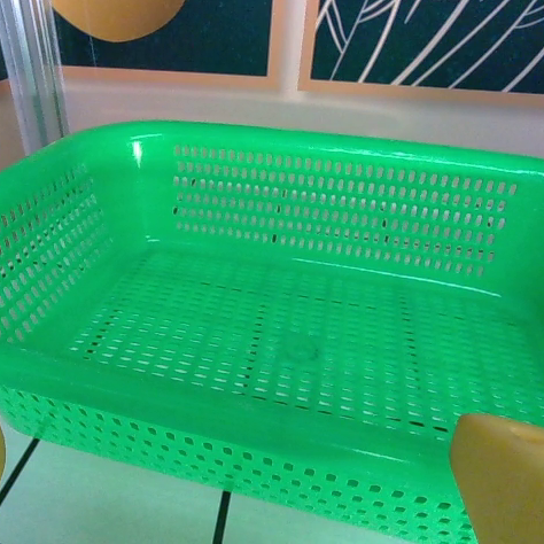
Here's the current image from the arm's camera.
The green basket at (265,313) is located 21.4 cm from the end effector's fingertips.
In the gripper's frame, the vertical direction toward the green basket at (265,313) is down.
